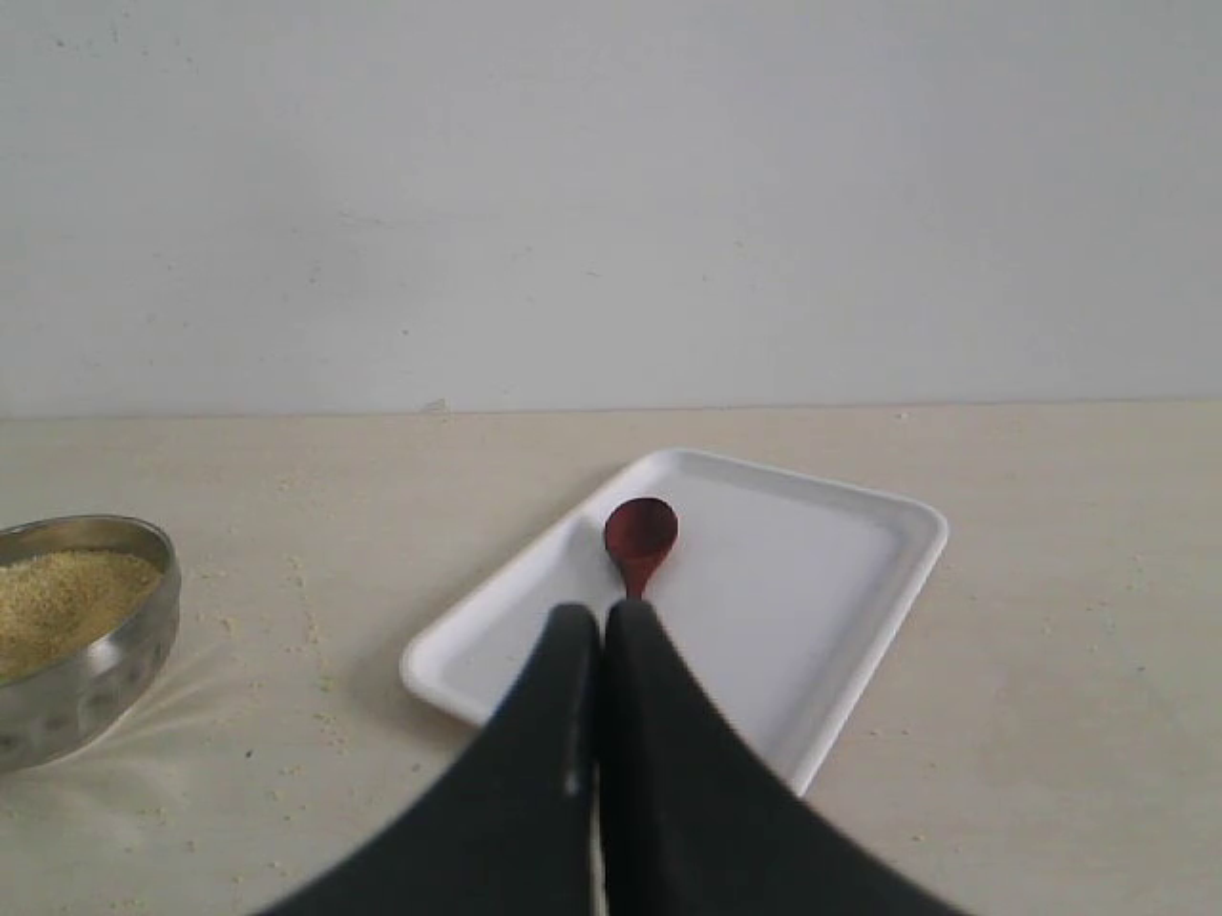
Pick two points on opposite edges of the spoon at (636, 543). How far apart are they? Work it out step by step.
Physical span ≈ 3.9 cm
Endpoints: (605, 525), (663, 560)
Span in the image = √((663 - 605)² + (560 - 525)²) = 68 px
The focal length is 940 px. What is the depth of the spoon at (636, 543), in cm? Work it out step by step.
Depth = focal length × physical span / span in the image = 940 × 3.9 / 68 = 53.9 cm
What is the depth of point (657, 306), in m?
0.672
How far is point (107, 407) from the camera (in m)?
0.769
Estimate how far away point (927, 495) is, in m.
0.572
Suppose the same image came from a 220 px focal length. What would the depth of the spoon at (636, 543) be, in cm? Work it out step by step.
Depth = focal length × physical span / span in the image = 220 × 3.9 / 68 = 12.6 cm
